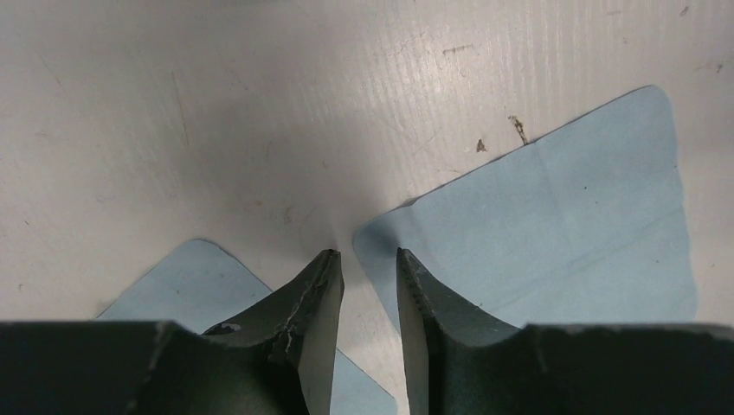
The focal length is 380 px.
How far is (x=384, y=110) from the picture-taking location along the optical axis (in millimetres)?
134

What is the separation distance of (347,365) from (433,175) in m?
0.097

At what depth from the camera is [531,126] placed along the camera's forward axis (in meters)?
0.143

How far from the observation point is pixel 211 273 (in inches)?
5.88

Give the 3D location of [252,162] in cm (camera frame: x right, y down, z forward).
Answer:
(-4.3, -1.8, 13.6)

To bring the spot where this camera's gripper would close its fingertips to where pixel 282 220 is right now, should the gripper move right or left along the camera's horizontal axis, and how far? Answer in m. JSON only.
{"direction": "left", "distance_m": 0.033}

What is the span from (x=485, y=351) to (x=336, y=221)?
0.111m

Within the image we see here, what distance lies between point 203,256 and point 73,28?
8.5 cm

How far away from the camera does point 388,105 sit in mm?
134

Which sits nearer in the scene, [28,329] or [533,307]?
[28,329]

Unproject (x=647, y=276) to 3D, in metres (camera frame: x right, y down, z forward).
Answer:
(0.131, 0.031, 0.177)

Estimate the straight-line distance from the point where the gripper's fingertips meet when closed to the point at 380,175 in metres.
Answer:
0.033

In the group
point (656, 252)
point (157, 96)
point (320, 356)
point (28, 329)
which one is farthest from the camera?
point (656, 252)

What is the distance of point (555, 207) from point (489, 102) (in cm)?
5.5

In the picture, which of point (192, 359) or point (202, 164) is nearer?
point (192, 359)

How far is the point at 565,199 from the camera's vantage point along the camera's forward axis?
156 mm

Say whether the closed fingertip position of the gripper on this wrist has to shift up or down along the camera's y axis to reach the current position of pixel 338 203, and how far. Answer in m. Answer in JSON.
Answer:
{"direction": "up", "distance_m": 0.021}

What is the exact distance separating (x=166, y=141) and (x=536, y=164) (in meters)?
0.138

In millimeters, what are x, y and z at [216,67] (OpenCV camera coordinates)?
(-51, -47, 123)

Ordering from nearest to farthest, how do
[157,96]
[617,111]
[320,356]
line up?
1. [320,356]
2. [157,96]
3. [617,111]

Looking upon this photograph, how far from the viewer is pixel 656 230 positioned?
0.550 feet

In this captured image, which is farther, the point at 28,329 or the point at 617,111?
the point at 617,111

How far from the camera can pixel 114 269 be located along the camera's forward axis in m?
0.144

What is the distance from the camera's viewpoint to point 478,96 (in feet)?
0.447

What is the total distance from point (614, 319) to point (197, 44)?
216mm

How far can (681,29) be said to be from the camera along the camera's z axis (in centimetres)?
13.6

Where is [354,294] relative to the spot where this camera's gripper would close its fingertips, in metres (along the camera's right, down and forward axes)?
(-0.006, 0.017, 0.012)
